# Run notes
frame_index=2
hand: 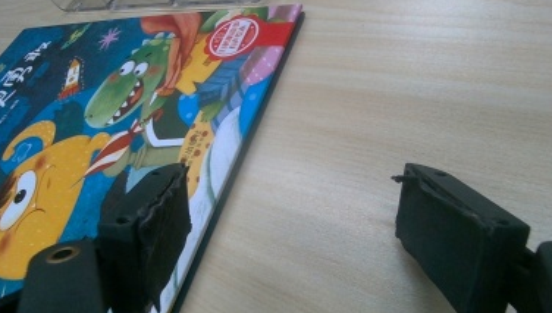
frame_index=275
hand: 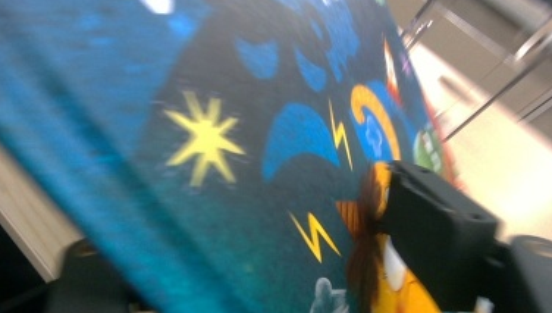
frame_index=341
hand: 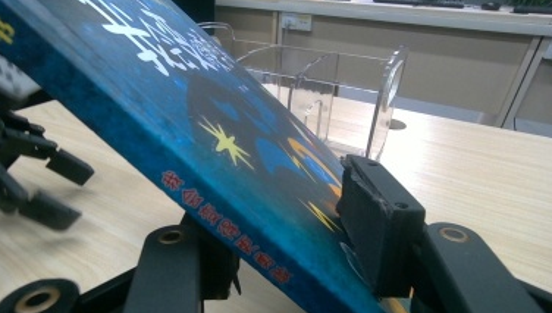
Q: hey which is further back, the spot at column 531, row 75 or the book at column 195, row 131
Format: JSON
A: {"value": "spot at column 531, row 75"}
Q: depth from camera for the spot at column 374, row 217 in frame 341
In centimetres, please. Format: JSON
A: {"value_cm": 8.0}
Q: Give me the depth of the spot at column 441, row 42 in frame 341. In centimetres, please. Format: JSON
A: {"value_cm": 147.3}
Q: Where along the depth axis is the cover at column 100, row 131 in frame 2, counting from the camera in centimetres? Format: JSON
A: {"value_cm": 19.4}
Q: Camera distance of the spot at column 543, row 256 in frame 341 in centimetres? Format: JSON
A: {"value_cm": 29.3}
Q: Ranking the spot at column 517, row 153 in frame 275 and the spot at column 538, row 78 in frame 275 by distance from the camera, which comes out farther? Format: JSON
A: {"value": "spot at column 538, row 78 in frame 275"}
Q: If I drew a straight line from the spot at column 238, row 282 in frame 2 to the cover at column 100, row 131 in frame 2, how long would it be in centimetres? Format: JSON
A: {"value_cm": 13.6}
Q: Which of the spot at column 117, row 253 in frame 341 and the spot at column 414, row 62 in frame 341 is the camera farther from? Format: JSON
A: {"value": "spot at column 414, row 62 in frame 341"}
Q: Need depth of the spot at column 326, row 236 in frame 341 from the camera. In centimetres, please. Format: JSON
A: {"value_cm": 8.6}
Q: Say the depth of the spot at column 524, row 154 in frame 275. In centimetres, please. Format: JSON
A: {"value_cm": 42.9}
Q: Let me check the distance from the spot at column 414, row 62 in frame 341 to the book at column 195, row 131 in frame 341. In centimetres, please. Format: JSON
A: {"value_cm": 168.8}
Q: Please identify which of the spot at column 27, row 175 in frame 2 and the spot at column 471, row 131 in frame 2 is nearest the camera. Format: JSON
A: {"value": "spot at column 471, row 131 in frame 2"}
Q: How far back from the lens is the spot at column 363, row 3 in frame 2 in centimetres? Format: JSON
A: {"value_cm": 17.8}
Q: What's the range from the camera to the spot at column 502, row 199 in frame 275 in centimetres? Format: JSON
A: {"value_cm": 31.9}
